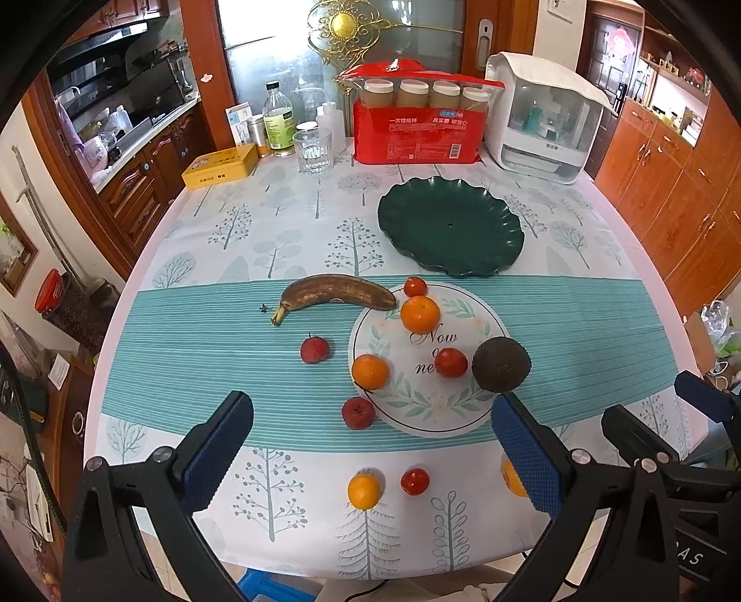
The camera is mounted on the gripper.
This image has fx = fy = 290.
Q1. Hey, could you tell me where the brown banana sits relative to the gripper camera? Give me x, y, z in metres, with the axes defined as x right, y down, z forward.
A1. (-0.076, -0.028, 0.346)

